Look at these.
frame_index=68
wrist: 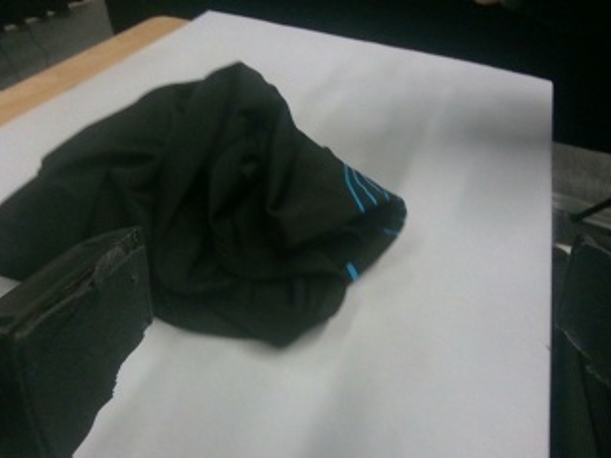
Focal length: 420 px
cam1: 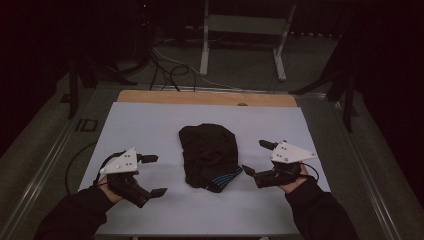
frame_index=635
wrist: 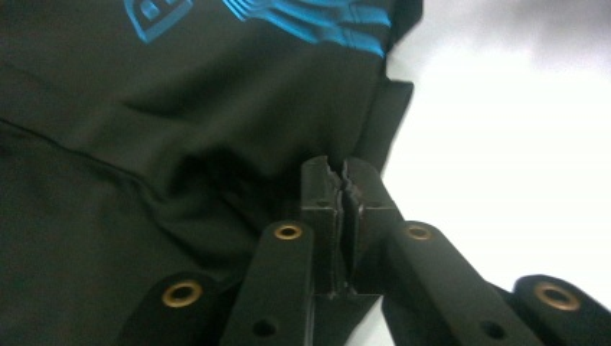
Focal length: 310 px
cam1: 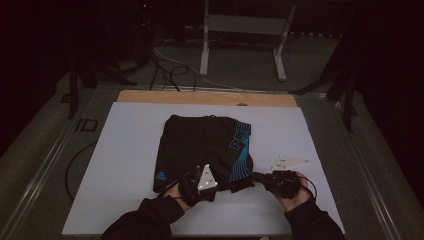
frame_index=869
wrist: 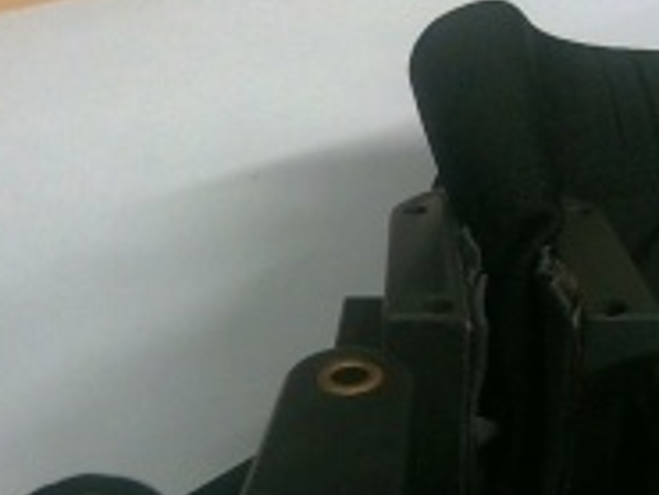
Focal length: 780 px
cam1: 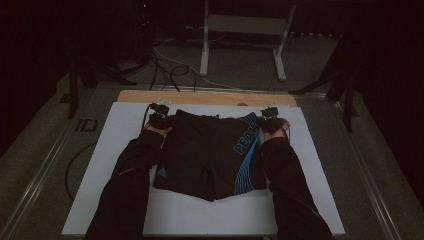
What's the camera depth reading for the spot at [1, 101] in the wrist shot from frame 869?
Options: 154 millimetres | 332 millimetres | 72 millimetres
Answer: 154 millimetres
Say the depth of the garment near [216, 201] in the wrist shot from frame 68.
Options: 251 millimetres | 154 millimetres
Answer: 251 millimetres
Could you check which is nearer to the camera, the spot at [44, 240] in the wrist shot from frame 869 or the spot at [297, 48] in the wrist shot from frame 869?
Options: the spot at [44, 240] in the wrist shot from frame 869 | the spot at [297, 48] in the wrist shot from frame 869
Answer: the spot at [44, 240] in the wrist shot from frame 869
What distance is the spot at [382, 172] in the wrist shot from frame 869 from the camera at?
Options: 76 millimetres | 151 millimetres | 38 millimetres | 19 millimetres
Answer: 151 millimetres
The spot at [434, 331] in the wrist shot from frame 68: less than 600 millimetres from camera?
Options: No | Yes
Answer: Yes
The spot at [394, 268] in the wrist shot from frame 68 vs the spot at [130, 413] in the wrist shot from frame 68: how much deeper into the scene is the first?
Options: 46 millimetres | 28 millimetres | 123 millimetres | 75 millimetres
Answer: 75 millimetres
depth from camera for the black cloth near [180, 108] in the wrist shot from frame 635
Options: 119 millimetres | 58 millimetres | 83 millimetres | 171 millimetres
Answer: 171 millimetres
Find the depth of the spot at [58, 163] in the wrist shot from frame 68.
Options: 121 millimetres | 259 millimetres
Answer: 259 millimetres
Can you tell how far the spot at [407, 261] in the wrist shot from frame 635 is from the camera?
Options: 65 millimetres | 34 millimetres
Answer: 65 millimetres
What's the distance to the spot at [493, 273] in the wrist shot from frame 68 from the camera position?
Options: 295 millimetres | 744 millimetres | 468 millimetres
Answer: 295 millimetres
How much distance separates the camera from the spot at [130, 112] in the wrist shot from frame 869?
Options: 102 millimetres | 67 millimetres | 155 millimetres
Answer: 155 millimetres
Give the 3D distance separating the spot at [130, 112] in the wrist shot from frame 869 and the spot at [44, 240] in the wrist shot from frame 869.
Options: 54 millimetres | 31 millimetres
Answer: 31 millimetres
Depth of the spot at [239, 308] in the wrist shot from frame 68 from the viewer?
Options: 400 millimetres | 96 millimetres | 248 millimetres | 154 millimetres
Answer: 248 millimetres
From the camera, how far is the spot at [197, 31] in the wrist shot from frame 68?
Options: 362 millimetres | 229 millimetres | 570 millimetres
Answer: 570 millimetres
